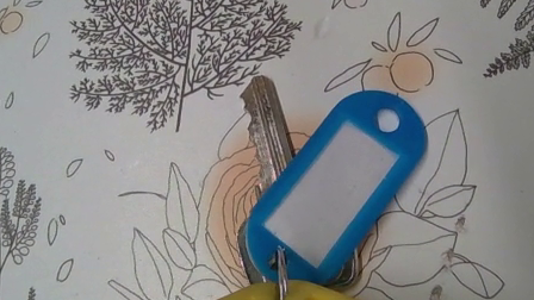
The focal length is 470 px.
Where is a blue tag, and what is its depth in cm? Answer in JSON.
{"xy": [326, 200], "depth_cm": 9.9}
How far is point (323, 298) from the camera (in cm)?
8.1
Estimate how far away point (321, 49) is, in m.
0.116
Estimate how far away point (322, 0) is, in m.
0.121
